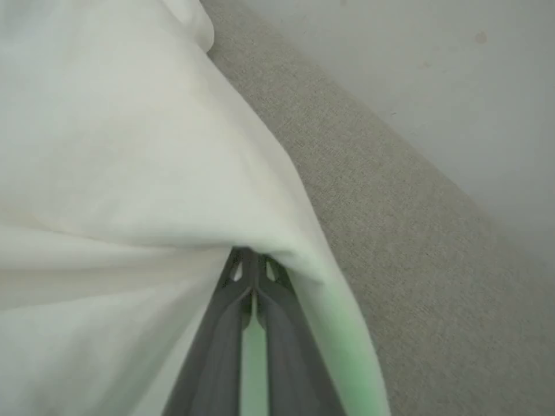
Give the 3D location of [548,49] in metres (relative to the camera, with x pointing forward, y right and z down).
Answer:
(0.228, 0.214, -0.125)

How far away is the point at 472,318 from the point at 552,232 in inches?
9.33

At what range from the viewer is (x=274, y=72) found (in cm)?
21.4

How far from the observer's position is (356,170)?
0.202 m

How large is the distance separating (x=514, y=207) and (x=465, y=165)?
0.074 m

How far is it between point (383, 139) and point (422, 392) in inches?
6.77

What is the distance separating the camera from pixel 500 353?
19.0cm

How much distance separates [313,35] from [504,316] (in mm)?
326

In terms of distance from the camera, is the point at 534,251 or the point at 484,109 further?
the point at 534,251

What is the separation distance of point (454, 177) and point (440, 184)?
0.143 metres

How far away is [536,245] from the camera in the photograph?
1.168 feet

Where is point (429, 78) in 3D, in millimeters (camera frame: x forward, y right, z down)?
(297, 153, -131)

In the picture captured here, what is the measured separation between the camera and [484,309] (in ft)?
0.655

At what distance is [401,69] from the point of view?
1.003ft

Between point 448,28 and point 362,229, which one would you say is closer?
point 362,229

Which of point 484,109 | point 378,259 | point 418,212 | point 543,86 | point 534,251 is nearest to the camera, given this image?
point 378,259

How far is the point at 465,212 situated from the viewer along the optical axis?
0.238 m

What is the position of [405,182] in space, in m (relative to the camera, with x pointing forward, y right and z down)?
(0.220, 0.094, -0.019)

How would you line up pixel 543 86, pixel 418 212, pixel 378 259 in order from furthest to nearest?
pixel 543 86, pixel 418 212, pixel 378 259

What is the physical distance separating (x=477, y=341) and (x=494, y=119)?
21.8 centimetres

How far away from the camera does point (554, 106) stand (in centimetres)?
25.3

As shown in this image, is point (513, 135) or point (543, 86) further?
point (513, 135)

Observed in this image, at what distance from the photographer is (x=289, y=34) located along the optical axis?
34.7 centimetres
